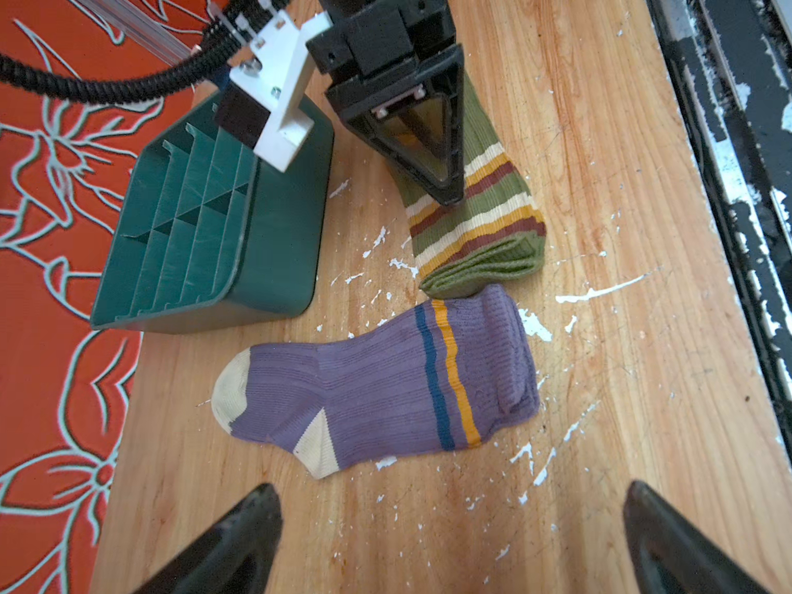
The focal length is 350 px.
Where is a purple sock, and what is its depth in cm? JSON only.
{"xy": [420, 386], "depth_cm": 25.3}
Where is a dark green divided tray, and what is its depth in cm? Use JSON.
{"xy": [254, 245], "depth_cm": 29.1}
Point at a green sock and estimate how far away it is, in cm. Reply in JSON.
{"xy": [479, 239], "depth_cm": 25.2}
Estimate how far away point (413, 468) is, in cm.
25.0
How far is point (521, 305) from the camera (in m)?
0.237
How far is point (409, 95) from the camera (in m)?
0.174
